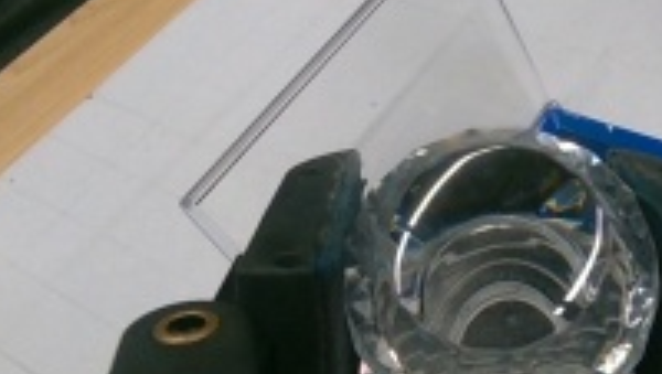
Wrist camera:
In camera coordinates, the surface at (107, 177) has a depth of 35 centimetres.
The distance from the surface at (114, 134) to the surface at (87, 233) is 6 centimetres.
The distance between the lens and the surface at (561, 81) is 31 centimetres.
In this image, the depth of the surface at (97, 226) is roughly 33 centimetres.
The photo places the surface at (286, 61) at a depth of 37 centimetres.
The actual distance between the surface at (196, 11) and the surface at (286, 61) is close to 7 centimetres.
